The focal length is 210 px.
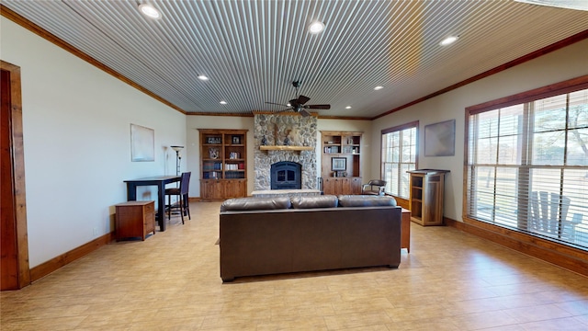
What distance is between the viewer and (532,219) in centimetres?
312

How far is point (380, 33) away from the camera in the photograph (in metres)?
2.57

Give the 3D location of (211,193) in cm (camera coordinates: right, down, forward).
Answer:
(-271, 92, 708)

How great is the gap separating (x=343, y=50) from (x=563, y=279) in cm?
378

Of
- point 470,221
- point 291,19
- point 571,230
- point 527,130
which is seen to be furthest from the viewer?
point 470,221

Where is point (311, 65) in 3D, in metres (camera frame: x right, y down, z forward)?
(0.29, -1.59, 3.43)

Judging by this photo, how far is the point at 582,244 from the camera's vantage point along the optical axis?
260 centimetres

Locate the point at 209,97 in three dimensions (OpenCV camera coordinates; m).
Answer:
(-2.08, -1.65, 5.25)

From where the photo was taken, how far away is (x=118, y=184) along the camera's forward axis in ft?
12.3

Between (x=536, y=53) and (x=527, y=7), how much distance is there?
1383 mm

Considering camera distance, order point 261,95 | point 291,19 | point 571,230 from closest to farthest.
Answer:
point 291,19 → point 571,230 → point 261,95

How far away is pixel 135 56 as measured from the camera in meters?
3.11

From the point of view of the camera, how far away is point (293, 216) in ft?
8.06

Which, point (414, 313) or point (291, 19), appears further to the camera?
point (291, 19)

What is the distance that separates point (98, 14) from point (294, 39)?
2.06 m

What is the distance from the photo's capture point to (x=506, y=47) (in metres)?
2.86

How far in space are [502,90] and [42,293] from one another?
6.63 m

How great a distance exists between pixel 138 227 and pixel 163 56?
109 inches

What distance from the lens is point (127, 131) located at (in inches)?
159

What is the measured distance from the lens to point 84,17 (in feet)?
7.39

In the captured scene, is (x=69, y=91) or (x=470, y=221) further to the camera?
(x=470, y=221)

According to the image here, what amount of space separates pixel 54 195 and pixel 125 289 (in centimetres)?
153

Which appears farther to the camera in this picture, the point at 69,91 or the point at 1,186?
the point at 69,91
